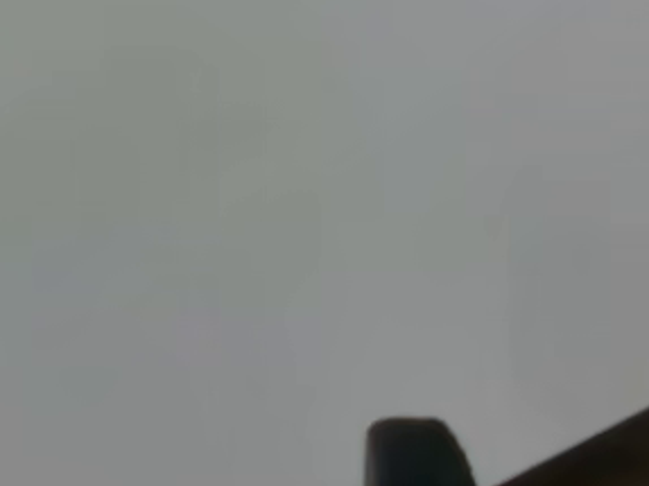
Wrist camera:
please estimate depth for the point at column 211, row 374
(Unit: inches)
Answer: Roughly 17.6 in
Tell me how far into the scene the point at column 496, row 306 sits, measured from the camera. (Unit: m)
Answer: Roughly 0.443 m
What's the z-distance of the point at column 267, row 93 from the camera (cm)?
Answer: Roughly 47.2 cm
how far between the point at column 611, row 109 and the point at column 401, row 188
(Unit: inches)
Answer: Roughly 2.8 in
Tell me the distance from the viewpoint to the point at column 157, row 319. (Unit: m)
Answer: Roughly 0.454 m
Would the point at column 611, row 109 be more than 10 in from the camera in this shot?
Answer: Yep
